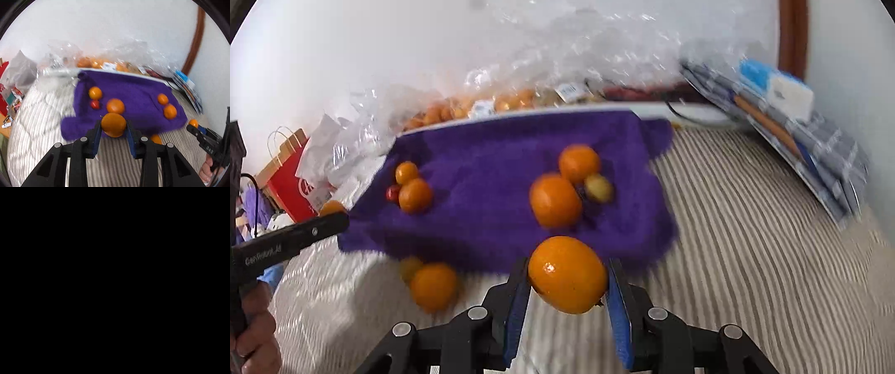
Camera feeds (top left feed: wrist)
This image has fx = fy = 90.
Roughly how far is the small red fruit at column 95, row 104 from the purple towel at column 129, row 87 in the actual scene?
15.6 cm

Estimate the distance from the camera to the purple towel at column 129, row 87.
31.1 cm

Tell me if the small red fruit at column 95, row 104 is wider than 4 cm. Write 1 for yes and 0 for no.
0

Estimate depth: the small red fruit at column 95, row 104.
20.4 cm

